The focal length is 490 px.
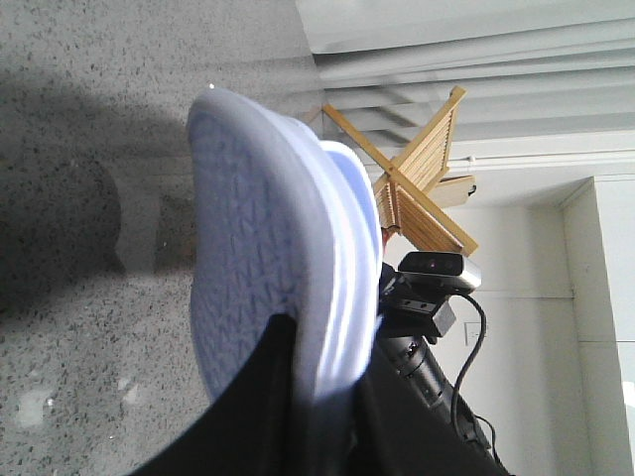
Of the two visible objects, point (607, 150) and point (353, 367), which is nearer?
point (353, 367)

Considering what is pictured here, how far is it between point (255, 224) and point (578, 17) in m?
0.917

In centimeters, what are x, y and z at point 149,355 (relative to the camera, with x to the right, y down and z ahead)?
(-10.6, 8.6, 30.9)

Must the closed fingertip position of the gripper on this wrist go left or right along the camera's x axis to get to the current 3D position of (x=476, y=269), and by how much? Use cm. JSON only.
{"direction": "right", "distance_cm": 13.8}

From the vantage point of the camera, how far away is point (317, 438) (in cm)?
8.2

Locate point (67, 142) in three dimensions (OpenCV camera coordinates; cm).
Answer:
(-12.2, -3.7, 24.0)

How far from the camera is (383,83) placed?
3.662ft

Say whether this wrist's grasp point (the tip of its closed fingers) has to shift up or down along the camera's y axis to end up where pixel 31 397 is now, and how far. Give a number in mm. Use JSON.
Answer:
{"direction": "down", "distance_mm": 44}

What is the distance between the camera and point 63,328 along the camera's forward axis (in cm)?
23.3

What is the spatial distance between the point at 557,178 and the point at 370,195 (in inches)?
69.90

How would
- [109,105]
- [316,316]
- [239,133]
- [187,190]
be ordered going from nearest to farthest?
[316,316] → [239,133] → [109,105] → [187,190]

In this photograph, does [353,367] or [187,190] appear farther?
[187,190]

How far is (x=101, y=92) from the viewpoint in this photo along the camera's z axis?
0.875 ft

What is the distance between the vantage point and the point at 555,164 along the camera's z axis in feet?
5.023

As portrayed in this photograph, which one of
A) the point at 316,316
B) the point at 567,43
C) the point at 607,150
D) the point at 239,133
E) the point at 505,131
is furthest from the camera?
the point at 607,150

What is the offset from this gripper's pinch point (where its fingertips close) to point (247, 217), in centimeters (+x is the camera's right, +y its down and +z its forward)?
(-1.8, -3.3, 1.1)

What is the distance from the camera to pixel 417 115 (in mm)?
1263

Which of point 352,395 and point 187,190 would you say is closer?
point 352,395

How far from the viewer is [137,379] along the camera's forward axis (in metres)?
0.295

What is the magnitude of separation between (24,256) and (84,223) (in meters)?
0.043

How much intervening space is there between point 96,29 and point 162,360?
20.5cm

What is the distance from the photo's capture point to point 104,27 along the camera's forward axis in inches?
10.68

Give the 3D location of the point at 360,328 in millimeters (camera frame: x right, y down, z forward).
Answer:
(8, 20, 89)

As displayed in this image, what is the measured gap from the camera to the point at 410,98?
1.180 meters

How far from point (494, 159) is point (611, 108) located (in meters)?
0.378

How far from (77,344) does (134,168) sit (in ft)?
0.354

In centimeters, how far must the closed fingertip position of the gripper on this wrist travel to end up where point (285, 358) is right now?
2.5
